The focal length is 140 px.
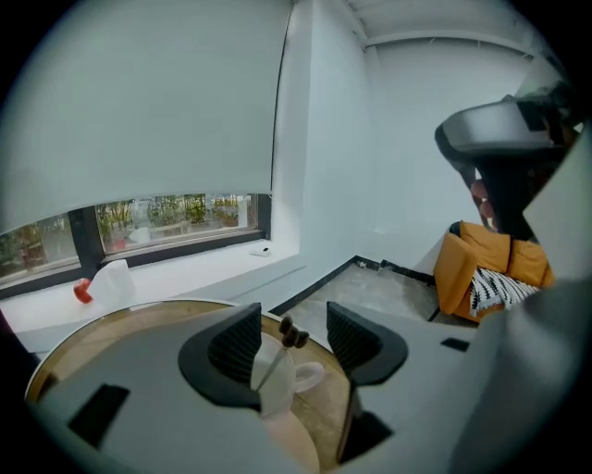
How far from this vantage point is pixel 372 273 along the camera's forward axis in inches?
49.42

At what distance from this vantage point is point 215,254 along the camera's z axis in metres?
0.612

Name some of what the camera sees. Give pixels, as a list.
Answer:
- white cup (275, 372)
- spoon (289, 334)

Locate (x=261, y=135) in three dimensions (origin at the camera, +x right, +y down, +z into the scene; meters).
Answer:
(-0.174, -0.499, 0.591)

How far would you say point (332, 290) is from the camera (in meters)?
1.008

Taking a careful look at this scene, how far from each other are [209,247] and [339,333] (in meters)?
0.737

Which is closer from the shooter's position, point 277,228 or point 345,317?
point 345,317

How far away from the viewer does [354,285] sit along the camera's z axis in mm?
1074

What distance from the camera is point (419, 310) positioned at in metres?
0.749

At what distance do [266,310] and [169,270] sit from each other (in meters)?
0.478

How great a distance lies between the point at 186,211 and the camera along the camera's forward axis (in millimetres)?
662

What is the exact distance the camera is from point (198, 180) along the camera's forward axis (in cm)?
45.9

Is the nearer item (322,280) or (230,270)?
(230,270)

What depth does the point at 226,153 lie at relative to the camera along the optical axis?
19.88 inches

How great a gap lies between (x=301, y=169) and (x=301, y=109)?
307mm

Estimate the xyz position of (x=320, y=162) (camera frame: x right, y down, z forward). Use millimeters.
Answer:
(120, -373, 649)

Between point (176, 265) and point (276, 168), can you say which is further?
point (276, 168)

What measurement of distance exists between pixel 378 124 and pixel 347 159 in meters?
0.800
